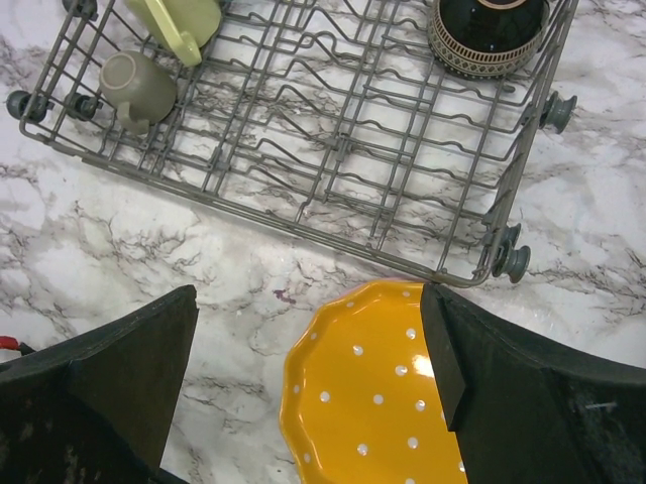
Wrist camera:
Relative to the point at (462,303), the point at (171,24) is further back by 10.1 in.
Measured from the camera, the point at (397,376) is 12.9 in away.
From where the picture was taken, the point at (184,355) is about 5.4 in away.
The point at (460,207) is at a depth of 14.7 in.
The image puts the point at (213,25) at a depth of 17.1 in.
In this image, the depth of the point at (353,141) is roughly 16.0 in.
